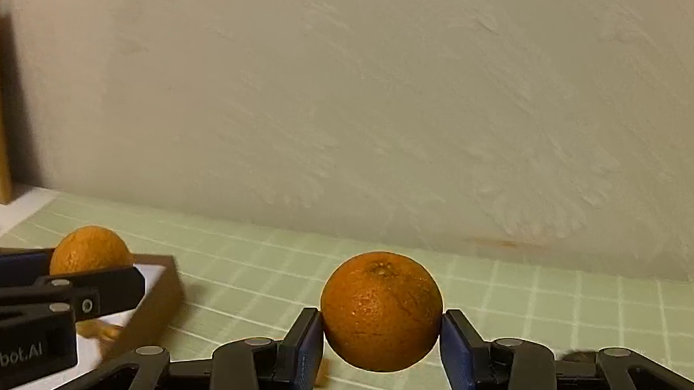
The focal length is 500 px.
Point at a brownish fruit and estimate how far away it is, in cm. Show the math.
Pixel: (381, 301)
Edges: (321, 311), (441, 311)
Span in pixels = 441 - 321 = 120 px
True span ≈ 3.4 cm
Distance from the camera = focal length × true span / span in pixels = 500 × 3.4 / 120 = 14.2 cm
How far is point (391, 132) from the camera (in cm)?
46.5
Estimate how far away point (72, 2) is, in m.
0.538
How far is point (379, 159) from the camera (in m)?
0.481
